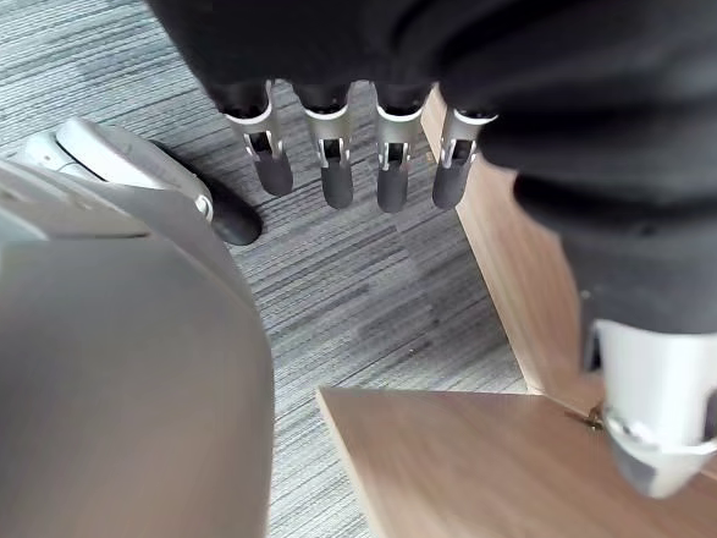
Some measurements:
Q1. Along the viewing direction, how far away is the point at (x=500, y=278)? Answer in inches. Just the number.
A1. 24.3

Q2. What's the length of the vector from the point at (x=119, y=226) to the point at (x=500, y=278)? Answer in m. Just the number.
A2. 0.575

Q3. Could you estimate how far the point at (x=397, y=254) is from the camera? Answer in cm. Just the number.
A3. 63.2

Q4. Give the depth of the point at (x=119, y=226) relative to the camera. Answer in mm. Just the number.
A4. 154

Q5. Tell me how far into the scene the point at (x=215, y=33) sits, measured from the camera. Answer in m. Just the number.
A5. 0.064

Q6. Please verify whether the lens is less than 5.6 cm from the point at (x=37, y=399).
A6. No.

